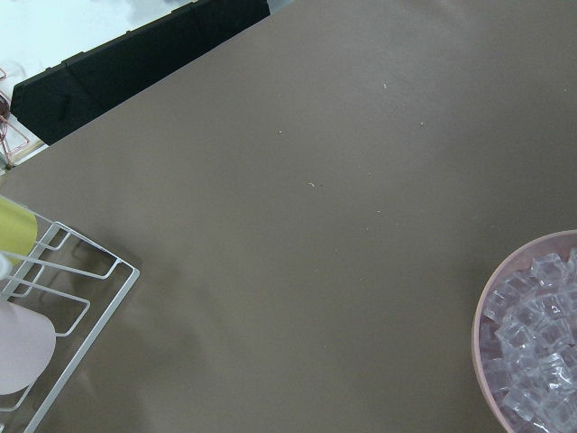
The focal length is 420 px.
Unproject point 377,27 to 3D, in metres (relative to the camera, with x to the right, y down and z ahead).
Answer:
(0.121, -0.262, 0.574)

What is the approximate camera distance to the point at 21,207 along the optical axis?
0.427 meters

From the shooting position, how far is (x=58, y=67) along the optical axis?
22.01 inches

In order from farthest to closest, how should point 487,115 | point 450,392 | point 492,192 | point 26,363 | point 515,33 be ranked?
point 515,33 → point 487,115 → point 492,192 → point 450,392 → point 26,363

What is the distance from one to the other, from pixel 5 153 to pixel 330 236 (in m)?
0.579

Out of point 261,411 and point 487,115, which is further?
point 487,115

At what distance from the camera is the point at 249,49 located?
0.589m

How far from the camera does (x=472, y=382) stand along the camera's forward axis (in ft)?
1.318

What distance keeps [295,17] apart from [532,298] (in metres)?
0.472

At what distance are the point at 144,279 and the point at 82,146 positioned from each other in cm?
21.6

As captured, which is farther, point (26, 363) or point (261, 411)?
point (261, 411)

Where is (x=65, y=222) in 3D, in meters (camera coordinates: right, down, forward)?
(-0.280, 0.004, 0.524)

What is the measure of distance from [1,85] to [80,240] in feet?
1.516

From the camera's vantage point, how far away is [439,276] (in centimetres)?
44.2

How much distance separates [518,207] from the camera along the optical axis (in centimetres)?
45.9

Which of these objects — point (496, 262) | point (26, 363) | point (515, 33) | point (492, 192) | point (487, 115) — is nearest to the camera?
point (26, 363)

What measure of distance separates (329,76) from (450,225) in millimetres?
249

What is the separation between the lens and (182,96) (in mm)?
573

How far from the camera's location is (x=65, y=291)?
19.21 inches

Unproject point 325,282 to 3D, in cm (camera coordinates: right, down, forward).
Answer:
(4.0, 6.9, 45.5)

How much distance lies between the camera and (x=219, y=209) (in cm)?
50.3

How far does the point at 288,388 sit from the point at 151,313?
6.74 inches

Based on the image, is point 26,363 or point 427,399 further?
point 427,399
